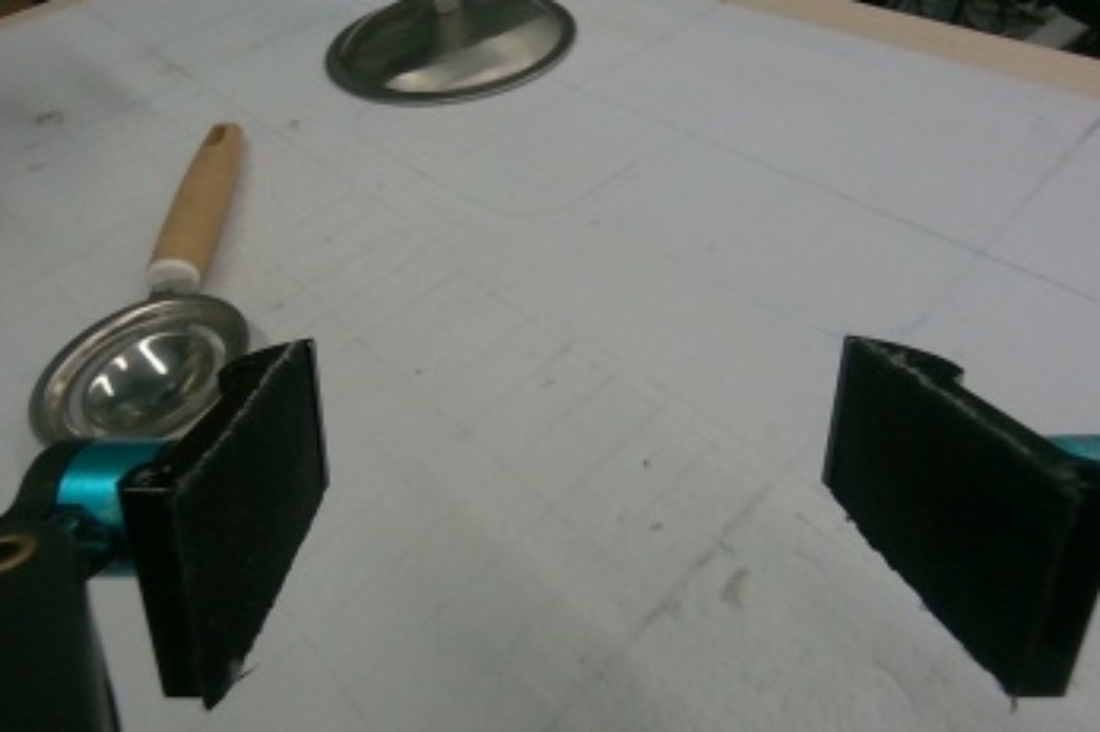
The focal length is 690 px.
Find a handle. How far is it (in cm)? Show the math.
Pixel: (198, 213)
Opposite edges: (175, 200), (225, 219)
Span in pixels = √((225 - 175)² + (219 - 200)²) = 53 px
Physical span ≈ 2.1 cm
Depth = focal length × physical span / span in pixels = 690 × 2.1 / 53 = 27.3 cm
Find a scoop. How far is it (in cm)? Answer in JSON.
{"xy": [128, 378], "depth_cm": 23.3}
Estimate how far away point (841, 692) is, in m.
0.151
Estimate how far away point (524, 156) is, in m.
0.313
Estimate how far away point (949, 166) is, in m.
0.278
